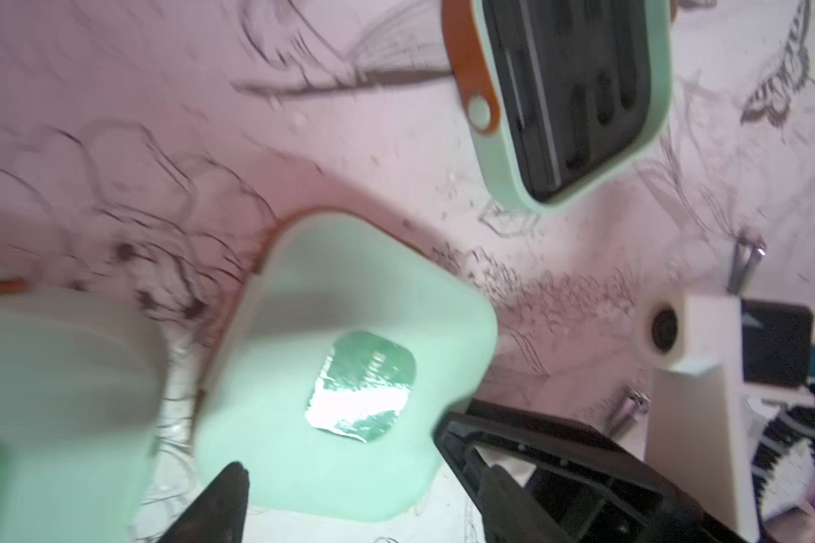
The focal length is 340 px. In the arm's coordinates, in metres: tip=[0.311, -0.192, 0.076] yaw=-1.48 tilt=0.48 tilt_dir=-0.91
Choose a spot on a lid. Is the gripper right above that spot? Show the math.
Lid: at (358, 343)
Going straight down, the gripper lands at: (328, 413)
Error right in the picture ≈ 0.011 m
Error up in the picture ≈ 0.025 m
Picture right, in the arm's axes = (cos(yaw), sin(yaw)) = (cos(-1.48), sin(-1.48)) = (0.091, -0.996)
Picture up, in the arm's axes = (-sin(yaw), cos(yaw)) = (0.996, 0.091)
Move = error right × picture right + error up × picture up = 0.011 × (0.091, -0.996) + 0.025 × (0.996, 0.091) = (0.026, -0.009) m
Target = tip + move = (0.311, -0.192) + (0.026, -0.009) = (0.337, -0.201) m
Distance to move = √(0.026² + (-0.009)²) = 0.028 m
Lined up (within 0.02 m)? 0.028 ≥ 0.02, so no
